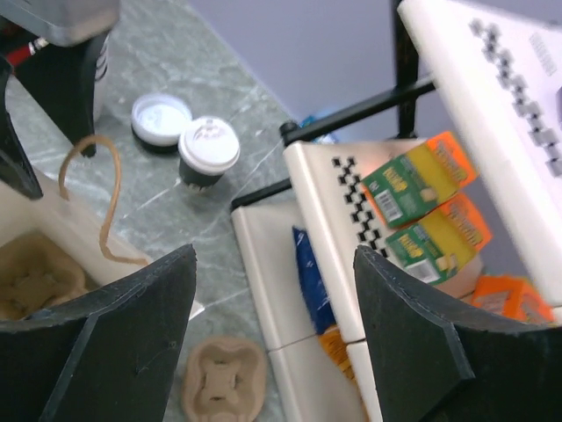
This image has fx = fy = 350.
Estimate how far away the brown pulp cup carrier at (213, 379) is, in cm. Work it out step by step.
Real size ≈ 10.6 cm
Endpoints: (184, 379), (265, 379)
Size in pixels = 265 - 184 = 81 px
Depth = focal length × real size / size in pixels = 350 × 10.6 / 81 = 45.8 cm
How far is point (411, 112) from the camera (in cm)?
47.0
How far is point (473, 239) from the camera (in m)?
0.41
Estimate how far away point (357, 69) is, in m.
0.60
